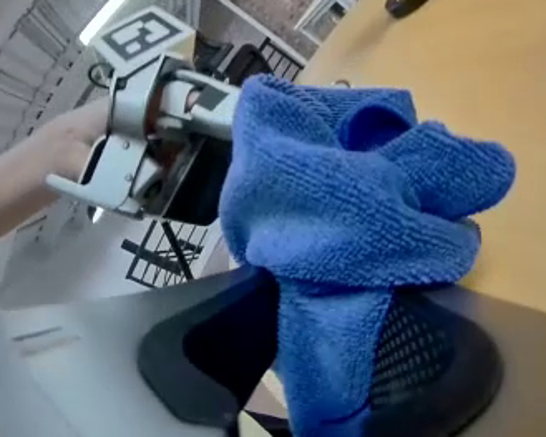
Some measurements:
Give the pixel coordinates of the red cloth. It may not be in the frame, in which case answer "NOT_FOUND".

NOT_FOUND

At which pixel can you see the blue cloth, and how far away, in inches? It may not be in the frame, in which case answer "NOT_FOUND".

(x=347, y=210), 3.1 inches

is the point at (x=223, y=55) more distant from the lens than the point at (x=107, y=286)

no

